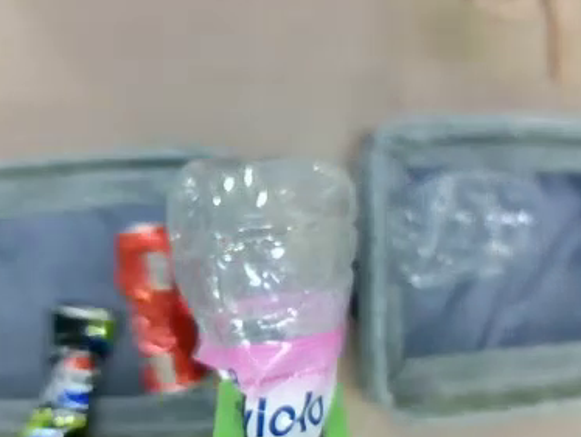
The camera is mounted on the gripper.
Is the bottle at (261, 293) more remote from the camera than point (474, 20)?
No
